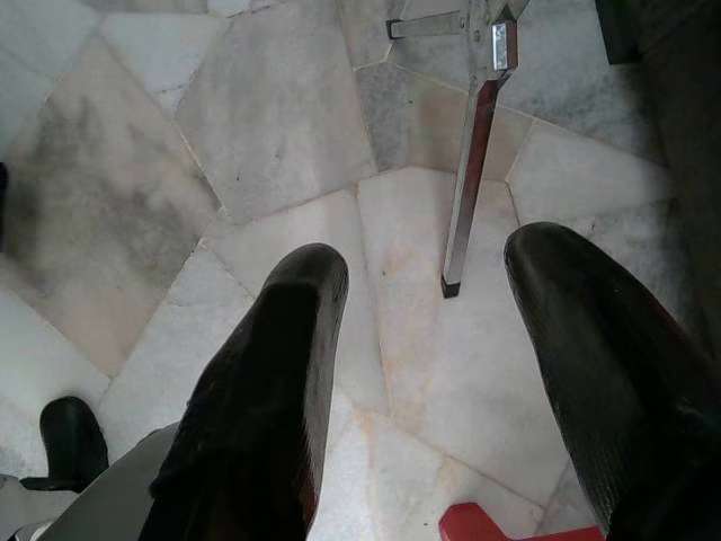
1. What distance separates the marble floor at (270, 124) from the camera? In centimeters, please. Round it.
roughly 69 cm
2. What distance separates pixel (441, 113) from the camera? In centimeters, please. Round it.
roughly 70 cm
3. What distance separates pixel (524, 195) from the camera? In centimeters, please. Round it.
roughly 70 cm
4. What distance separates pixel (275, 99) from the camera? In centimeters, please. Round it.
roughly 69 cm
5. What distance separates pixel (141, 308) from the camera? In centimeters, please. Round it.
roughly 65 cm
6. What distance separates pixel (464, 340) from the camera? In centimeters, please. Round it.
roughly 67 cm
